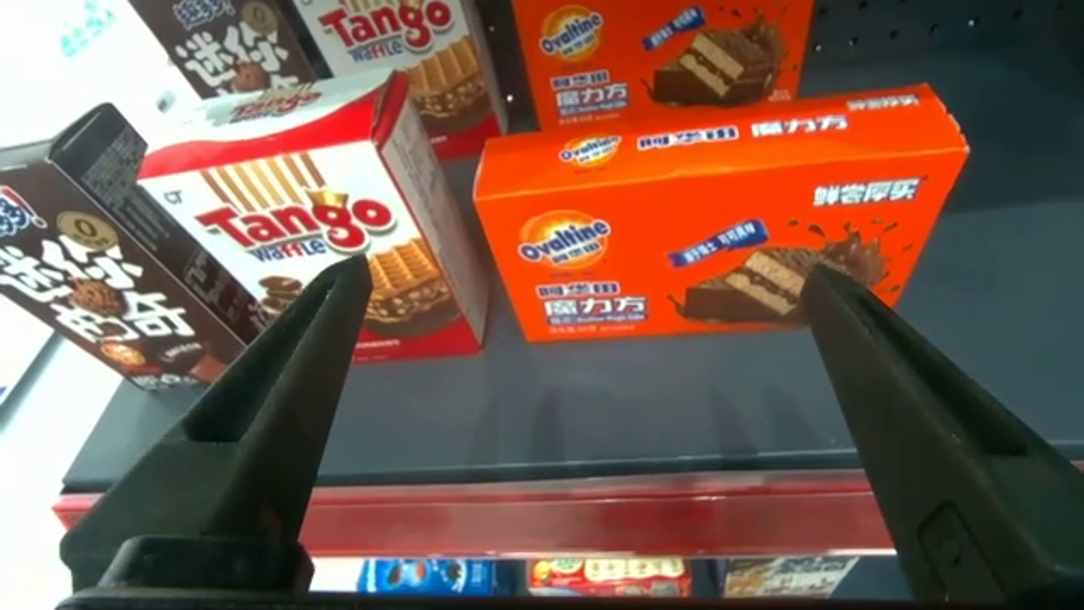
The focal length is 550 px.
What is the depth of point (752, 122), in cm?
20.3
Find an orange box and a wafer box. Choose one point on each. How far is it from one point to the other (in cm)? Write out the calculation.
Orange box: at (720, 212), depth ≈ 20.8 cm
Wafer box: at (322, 221), depth ≈ 21.5 cm
Gap in the image plane ≈ 15.3 cm
Depth gap = 21.5 - 20.8 = 0.7 cm
Distance = sqrt(gap in the image plane^2 + depth gap^2) = sqrt(15.3^2 + 0.7^2) = 15.3 cm
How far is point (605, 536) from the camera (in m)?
0.243
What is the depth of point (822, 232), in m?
0.212
